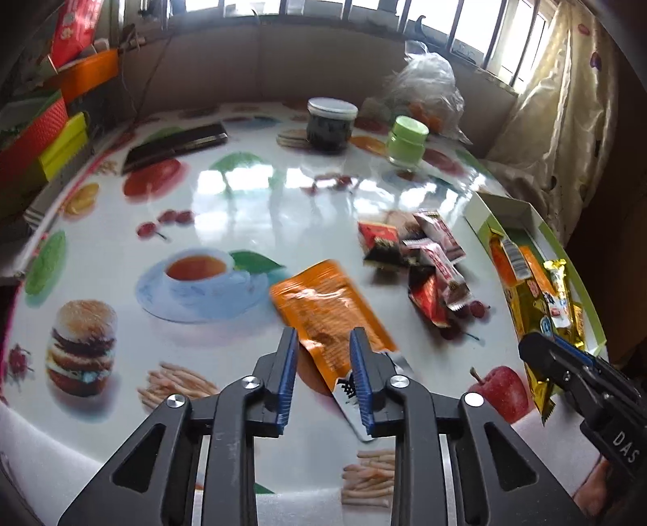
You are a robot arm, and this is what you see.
Q: Let me know the depth of point (375, 162).
A: 31cm
B: 68cm
C: 14cm
D: 146cm
A: A
Q: Identify whichever of point (176, 162) and point (234, 405) lies farther from the camera.
A: point (234, 405)
B: point (176, 162)
A: B
Q: Looking from the camera, how much further away is point (189, 269) than point (348, 383)? (Unit: centimeters) No need to be exact.
A: 4cm
Q: What is the distance between point (375, 162) and point (176, 162), measured point to point?
A: 27cm
B: 50cm
A: A
Q: Could you tell me how far apart point (445, 97) and point (234, 405) really are?
A: 55cm
B: 28cm
A: A
Q: which is nearer, point (445, 97) or point (470, 355)
A: point (445, 97)
B: point (470, 355)
A: B
Q: Next, the distance between point (348, 383) and point (189, 269).
A: 7cm
B: 58cm
C: 14cm
D: 29cm
A: C
